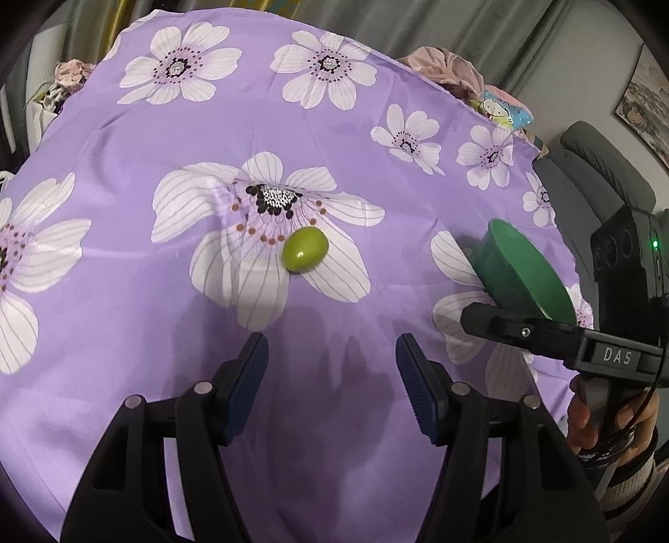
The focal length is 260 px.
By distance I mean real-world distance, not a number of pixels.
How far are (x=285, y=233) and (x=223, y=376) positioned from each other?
0.159 m

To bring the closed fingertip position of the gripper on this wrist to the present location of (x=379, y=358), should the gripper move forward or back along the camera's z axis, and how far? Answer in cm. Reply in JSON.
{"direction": "forward", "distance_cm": 5.9}

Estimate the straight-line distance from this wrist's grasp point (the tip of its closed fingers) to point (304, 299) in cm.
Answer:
7.3

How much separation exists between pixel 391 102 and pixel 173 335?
661mm

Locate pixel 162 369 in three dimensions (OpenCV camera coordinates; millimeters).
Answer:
(-92, 51, 106)

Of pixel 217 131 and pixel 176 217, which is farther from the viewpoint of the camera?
pixel 217 131

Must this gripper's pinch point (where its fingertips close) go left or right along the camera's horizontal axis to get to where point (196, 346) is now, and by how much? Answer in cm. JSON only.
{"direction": "left", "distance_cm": 7.1}

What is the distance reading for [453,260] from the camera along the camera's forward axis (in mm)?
279

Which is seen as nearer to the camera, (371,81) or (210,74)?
(210,74)

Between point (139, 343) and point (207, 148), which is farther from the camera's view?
point (207, 148)

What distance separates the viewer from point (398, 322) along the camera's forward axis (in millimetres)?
220

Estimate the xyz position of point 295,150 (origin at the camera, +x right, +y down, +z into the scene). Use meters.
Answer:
(-0.057, -0.179, 0.344)

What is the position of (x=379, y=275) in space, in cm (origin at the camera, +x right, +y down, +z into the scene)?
(4.4, 0.3, 24.8)

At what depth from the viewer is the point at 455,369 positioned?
8.10 inches

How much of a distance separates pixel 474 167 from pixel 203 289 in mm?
821

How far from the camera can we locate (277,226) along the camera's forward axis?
0.220m

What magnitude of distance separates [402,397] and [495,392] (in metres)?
0.107

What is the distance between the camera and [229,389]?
7.3cm

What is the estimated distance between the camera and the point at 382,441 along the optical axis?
145 mm

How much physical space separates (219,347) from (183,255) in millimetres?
69

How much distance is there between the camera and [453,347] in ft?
0.723

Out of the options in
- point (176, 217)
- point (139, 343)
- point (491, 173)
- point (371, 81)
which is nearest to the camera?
point (139, 343)

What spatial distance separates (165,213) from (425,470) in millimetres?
279

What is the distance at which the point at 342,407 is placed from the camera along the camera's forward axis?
0.153 m

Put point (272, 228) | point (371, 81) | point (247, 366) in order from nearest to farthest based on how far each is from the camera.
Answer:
point (247, 366), point (272, 228), point (371, 81)

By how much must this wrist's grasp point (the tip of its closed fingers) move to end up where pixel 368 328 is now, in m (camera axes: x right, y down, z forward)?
(0.028, 0.011, 0.074)

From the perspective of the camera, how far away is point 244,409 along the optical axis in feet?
0.254
